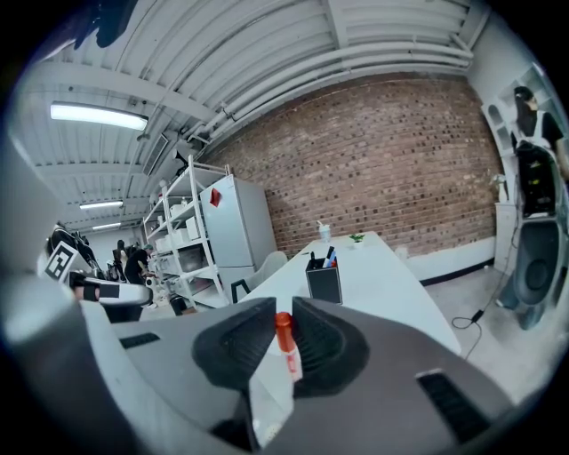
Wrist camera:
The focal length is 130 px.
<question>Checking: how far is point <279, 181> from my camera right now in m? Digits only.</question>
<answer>1.60</answer>
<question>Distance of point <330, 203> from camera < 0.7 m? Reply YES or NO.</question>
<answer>NO</answer>
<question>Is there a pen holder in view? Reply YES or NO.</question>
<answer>YES</answer>
